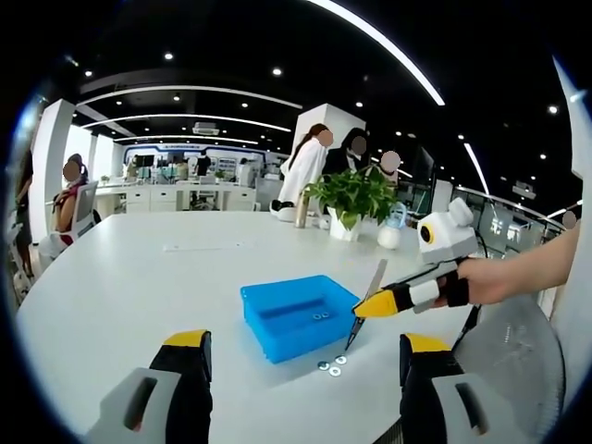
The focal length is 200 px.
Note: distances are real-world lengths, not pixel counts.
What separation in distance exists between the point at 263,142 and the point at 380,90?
3.39 m

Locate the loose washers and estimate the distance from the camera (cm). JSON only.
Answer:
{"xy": [333, 370], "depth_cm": 21.8}

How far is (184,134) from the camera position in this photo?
3.87 meters

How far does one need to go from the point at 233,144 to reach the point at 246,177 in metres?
2.27

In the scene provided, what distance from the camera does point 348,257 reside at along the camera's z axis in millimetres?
649

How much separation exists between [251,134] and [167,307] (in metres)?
5.19

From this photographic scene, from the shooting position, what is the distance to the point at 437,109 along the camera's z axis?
6.446ft

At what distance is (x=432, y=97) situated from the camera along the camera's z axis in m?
1.44

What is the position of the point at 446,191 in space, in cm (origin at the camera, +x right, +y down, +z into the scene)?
(420.6, -147.3, 476.4)

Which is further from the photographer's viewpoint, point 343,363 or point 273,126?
point 273,126

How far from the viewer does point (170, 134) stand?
12.079 ft

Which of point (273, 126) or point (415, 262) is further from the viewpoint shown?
point (273, 126)

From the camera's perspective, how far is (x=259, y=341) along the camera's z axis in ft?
0.79

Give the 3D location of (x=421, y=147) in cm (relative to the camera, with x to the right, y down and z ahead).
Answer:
(108.1, -88.9, 149.6)

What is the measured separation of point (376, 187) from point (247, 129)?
4.82 meters

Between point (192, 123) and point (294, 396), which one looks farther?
point (192, 123)

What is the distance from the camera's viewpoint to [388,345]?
0.887ft

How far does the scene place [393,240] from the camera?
0.80 metres
